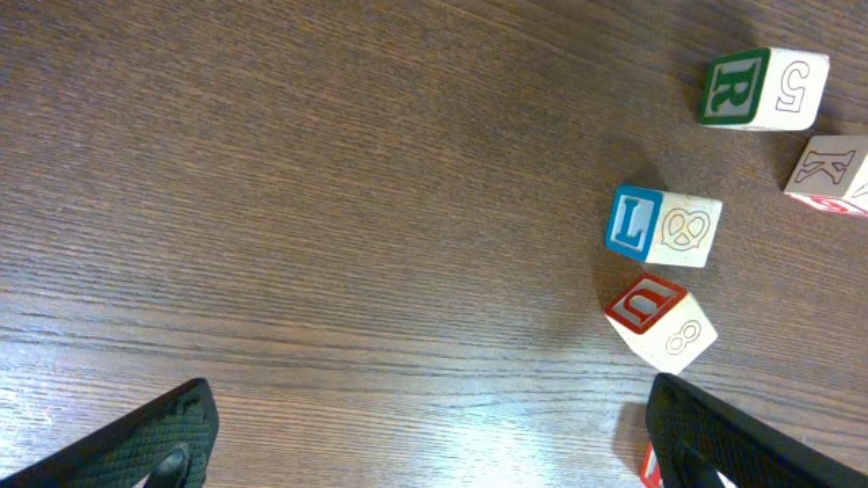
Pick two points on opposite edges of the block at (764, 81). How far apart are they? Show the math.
Actual size: about 3.2 cm
Edges: (764, 48), (764, 129)
Size in pixels = 129 - 48 = 81 px
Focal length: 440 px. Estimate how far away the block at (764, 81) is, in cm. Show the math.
Distance from the camera = focal length * actual size / size in pixels = 440 * 3.2 / 81 = 17.4 cm
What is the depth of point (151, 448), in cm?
7.3
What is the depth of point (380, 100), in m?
0.175
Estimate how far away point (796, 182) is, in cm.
22.0
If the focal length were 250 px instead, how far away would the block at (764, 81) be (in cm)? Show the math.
Distance from the camera = focal length * actual size / size in pixels = 250 * 3.2 / 81 = 9.9 cm
